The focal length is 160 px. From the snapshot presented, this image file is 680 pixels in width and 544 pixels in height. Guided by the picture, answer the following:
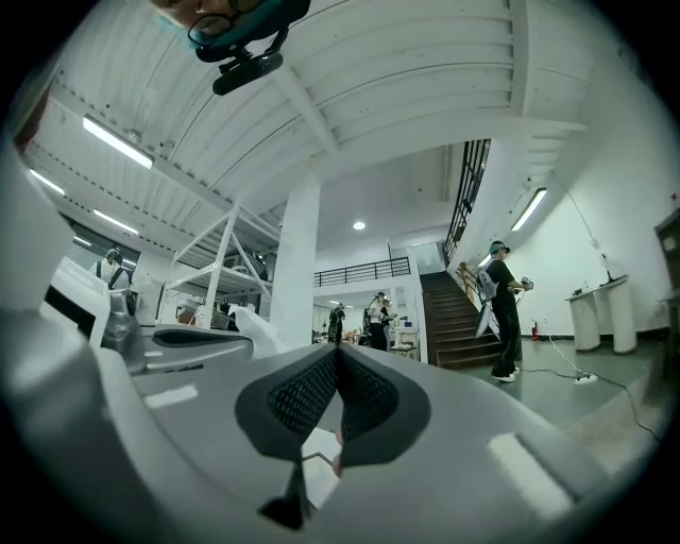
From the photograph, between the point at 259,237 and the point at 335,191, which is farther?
the point at 335,191

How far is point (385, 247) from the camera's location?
7.20 meters

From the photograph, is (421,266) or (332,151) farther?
(421,266)

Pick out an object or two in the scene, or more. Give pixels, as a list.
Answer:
- tissue (258, 327)

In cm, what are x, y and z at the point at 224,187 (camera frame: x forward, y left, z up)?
(193.5, 175.8, 117.2)

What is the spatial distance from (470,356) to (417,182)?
5.28 meters

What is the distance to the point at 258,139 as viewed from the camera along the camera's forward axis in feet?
4.54

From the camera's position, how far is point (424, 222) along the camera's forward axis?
6178 millimetres

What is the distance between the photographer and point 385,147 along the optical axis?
1.34m

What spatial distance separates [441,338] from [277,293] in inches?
120.84

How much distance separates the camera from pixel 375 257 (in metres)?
7.15

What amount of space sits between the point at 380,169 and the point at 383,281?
4.09m

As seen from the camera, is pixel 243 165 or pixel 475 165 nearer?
pixel 243 165

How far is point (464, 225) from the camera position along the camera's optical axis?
3.77m

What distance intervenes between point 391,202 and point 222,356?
665.6 cm

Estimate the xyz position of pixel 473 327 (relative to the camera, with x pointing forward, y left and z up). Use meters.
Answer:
(2.586, -2.612, -1.236)

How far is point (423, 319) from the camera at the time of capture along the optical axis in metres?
2.50

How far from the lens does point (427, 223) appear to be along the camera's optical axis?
6.12 m
